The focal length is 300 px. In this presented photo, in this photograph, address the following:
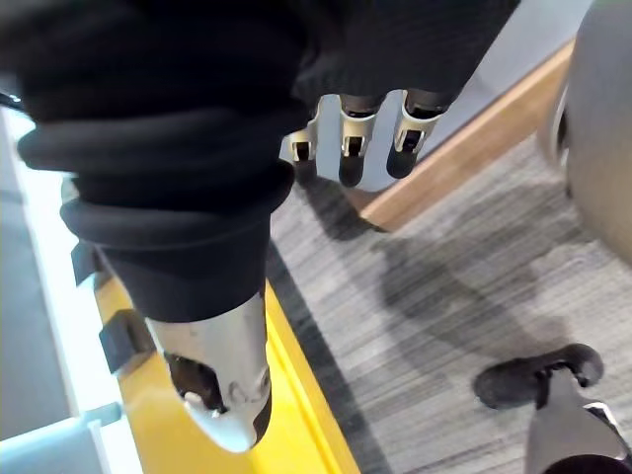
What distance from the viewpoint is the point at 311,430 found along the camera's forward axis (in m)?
0.452

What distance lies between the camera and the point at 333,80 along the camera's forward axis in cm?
7.0

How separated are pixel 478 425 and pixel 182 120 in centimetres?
68.0

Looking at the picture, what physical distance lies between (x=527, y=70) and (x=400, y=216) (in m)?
0.257

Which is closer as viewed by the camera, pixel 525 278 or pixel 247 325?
pixel 247 325

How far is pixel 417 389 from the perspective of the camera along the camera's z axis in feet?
1.946

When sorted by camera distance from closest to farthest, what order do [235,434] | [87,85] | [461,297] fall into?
[87,85], [235,434], [461,297]

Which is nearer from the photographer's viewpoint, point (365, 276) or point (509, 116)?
point (509, 116)

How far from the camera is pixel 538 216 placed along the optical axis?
0.524 meters

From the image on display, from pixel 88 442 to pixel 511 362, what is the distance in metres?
1.123

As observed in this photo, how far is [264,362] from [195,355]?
0.024m

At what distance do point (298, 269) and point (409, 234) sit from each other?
0.282m

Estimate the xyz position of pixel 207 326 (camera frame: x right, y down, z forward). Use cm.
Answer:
(-2.4, 1.9, 7.2)

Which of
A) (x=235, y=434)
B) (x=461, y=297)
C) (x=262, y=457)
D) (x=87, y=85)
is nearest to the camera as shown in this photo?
(x=87, y=85)

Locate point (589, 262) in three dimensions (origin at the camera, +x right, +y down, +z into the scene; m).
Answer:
(0.456, 0.024, 0.485)

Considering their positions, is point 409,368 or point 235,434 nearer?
point 235,434

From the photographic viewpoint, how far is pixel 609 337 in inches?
18.24

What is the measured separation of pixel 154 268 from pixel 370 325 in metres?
0.634

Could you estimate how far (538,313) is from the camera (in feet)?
1.679

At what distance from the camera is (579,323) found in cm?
48.4

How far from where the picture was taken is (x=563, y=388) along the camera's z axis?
41.6cm

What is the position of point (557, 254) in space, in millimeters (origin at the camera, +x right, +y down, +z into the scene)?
(421, 11, 507)

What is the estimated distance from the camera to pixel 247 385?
8.7 cm
